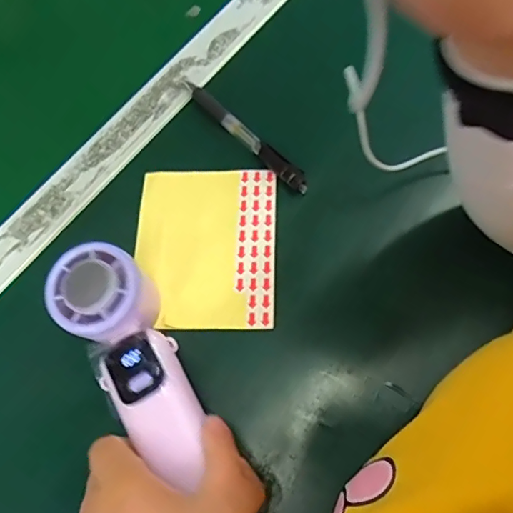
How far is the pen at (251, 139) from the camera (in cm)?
38.4
